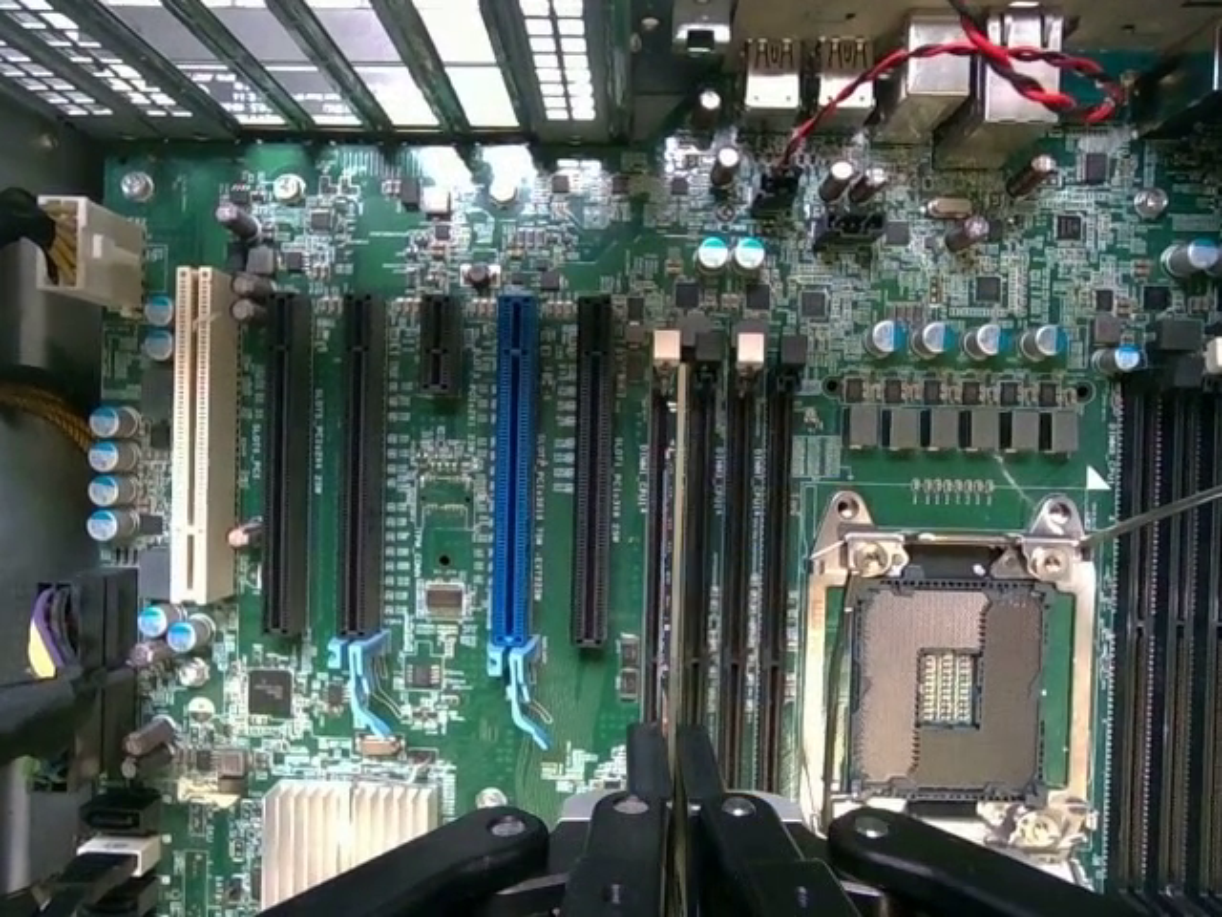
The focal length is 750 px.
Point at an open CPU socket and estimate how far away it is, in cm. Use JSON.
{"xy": [948, 681], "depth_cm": 19.8}
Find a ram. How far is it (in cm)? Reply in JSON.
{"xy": [674, 556], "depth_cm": 19.8}
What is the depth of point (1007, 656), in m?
0.197
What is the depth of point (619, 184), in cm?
20.1
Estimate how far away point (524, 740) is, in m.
0.203
